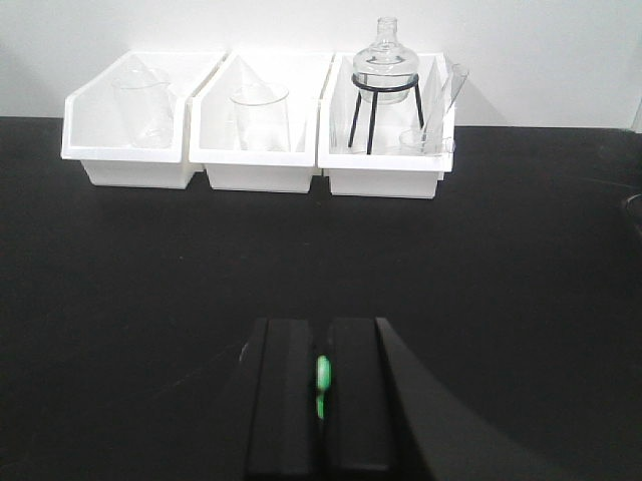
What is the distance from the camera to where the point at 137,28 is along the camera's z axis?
2.418ft

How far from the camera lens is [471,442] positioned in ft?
0.236

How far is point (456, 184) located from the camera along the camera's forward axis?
63.2cm

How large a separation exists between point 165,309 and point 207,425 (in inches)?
16.38

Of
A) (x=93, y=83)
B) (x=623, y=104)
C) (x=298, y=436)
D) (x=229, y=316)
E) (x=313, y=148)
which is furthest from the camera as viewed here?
(x=623, y=104)

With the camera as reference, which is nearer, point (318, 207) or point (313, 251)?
point (313, 251)

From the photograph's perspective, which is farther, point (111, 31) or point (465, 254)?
point (111, 31)

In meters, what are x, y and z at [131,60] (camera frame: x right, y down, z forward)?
(-0.277, -0.241, 0.738)

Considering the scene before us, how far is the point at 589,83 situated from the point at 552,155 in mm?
127

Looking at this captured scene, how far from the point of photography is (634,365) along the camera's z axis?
0.404 metres

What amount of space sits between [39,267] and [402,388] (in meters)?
0.540

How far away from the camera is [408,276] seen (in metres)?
0.498

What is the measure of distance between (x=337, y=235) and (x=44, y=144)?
501 mm

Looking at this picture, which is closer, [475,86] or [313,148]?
[313,148]

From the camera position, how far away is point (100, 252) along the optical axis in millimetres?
546

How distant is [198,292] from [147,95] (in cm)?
36.6

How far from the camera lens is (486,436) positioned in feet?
0.243

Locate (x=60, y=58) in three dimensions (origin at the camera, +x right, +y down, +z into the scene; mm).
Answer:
(-403, -257, 779)

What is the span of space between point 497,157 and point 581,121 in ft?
0.557

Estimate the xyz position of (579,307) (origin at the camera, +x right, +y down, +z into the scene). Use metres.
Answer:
(0.237, 0.076, 0.456)

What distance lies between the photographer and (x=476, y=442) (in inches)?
2.84

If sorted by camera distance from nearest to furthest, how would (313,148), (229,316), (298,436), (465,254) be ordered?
(298,436)
(229,316)
(465,254)
(313,148)

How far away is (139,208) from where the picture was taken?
609mm
